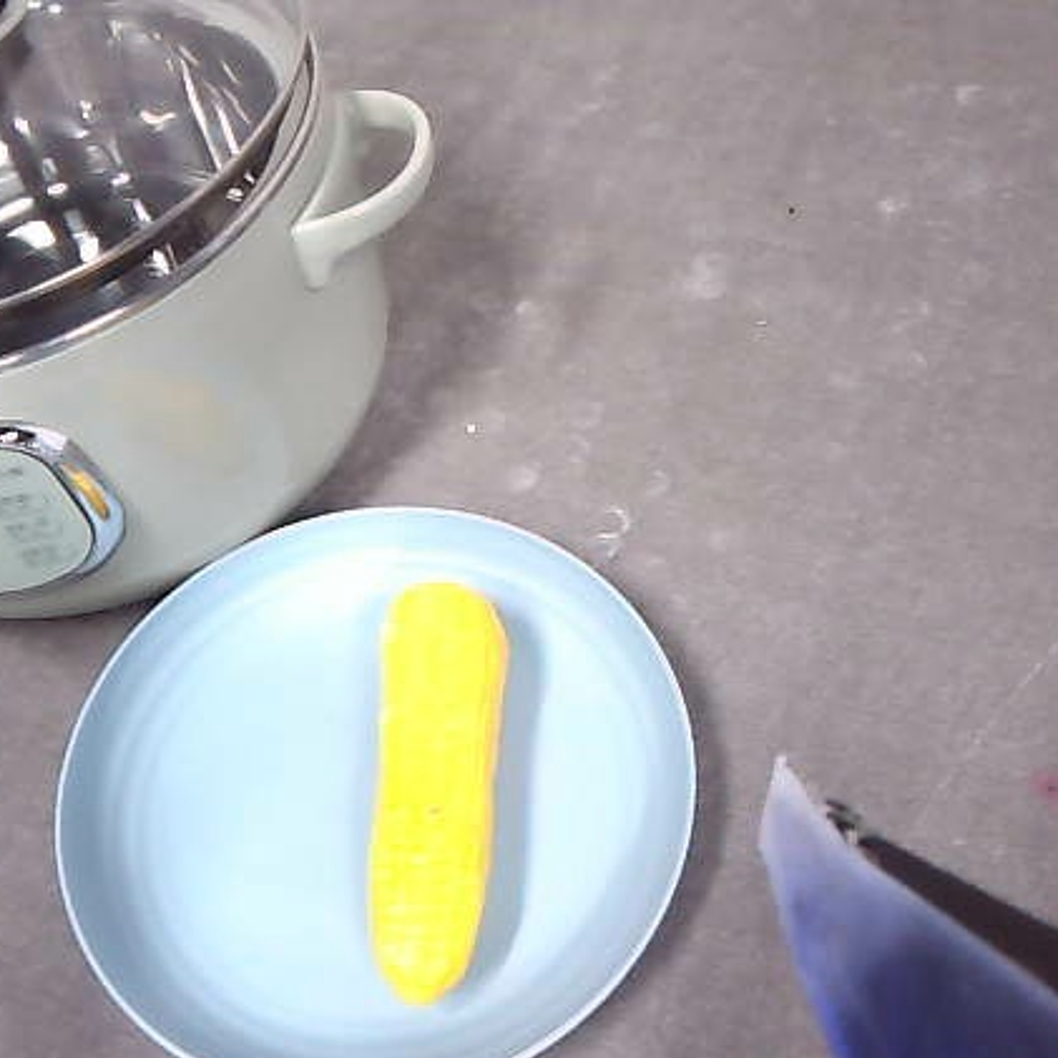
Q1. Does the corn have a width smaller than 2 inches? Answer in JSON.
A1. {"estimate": true}

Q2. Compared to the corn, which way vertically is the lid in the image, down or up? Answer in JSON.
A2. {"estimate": "up"}

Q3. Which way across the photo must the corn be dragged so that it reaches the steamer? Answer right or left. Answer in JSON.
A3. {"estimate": "left"}

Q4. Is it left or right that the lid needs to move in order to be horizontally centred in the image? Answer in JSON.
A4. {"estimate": "right"}

